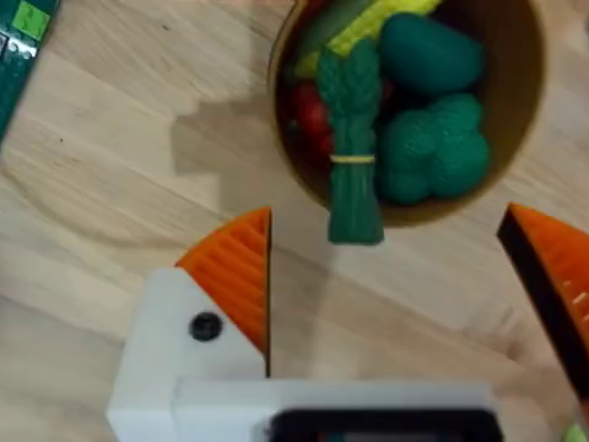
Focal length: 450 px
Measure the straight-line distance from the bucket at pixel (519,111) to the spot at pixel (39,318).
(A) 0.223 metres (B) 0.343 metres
(B)

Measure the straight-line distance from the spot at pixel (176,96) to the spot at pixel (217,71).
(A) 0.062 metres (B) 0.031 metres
(B)

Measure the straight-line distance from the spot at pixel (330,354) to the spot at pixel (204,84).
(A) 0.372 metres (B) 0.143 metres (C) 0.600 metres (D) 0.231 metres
(D)

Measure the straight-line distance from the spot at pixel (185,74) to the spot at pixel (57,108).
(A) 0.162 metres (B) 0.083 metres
(B)

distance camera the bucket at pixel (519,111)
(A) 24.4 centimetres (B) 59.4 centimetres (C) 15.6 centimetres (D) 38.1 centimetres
(A)

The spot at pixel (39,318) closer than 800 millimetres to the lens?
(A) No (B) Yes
(B)

